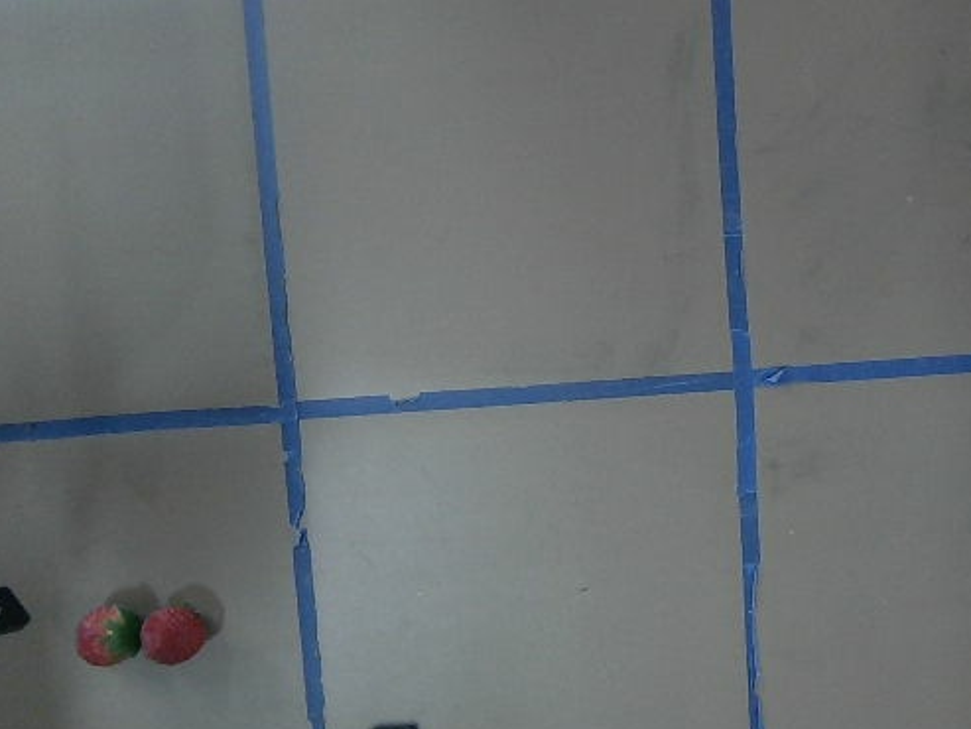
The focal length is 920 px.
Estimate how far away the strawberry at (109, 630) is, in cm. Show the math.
Actual size ≈ 3.0 cm
Endpoints: (109, 605), (109, 664)
Size in the image = 664 - 605 = 59 px
Distance = focal length × actual size / size in the image = 920 × 3.0 / 59 = 46.8 cm
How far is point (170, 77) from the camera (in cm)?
47.3
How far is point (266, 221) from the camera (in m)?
0.480
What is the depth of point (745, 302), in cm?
48.8
